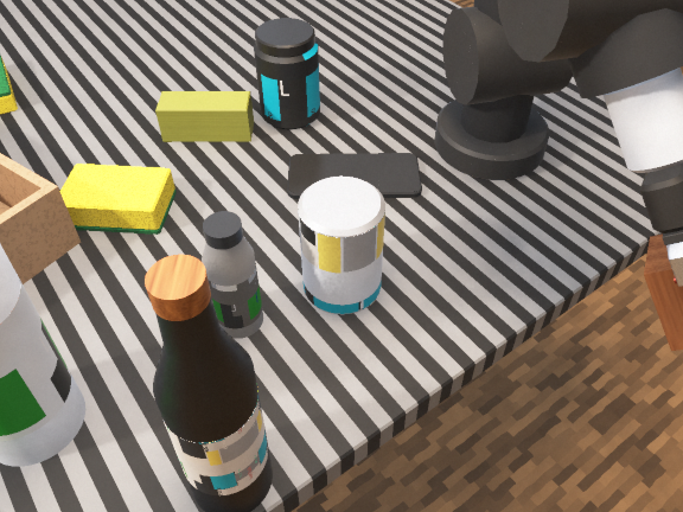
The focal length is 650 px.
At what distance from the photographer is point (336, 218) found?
1.731ft

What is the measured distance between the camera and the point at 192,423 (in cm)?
37.6

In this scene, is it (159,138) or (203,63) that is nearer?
(159,138)

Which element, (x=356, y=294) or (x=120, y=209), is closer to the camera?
(x=356, y=294)

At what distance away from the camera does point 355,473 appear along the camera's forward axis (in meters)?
1.210

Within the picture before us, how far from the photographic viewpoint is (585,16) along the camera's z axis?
364mm

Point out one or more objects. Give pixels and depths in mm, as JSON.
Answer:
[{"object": "sponge", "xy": [119, 198], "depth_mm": 656}, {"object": "block", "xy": [205, 116], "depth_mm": 747}, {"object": "bottle", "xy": [231, 275], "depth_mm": 520}]

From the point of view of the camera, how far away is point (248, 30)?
0.960 metres

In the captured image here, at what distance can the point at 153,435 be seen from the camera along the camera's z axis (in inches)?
20.52

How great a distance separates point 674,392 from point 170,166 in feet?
3.647

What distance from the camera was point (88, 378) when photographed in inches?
21.91

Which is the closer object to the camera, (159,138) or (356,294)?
(356,294)

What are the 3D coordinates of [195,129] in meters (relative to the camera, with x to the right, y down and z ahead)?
(-0.172, -0.149, 0.761)

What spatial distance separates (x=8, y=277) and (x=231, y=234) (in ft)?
0.507

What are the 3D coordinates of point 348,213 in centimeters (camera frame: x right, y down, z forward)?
(0.5, -3.5, 53.1)

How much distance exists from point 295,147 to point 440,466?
72.7 centimetres

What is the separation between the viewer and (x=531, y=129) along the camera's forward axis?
2.403 ft

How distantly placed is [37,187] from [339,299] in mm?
304
